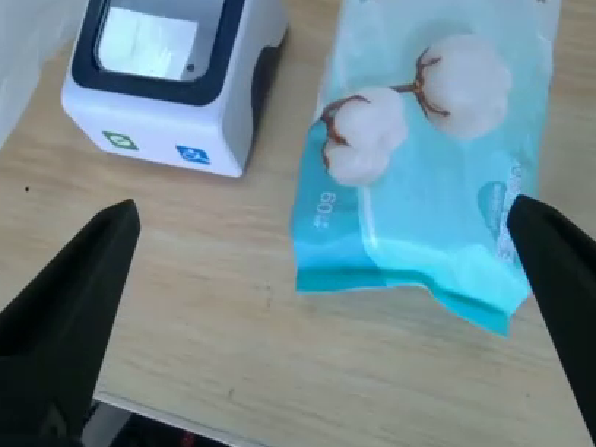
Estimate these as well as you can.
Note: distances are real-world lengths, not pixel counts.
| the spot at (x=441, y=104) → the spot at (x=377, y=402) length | 141 mm |
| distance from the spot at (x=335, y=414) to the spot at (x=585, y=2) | 271 mm |
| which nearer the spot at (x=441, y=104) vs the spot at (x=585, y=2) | the spot at (x=441, y=104) |
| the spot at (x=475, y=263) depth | 199 mm |
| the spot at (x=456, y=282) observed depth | 205 mm |
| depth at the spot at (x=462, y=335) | 230 mm |
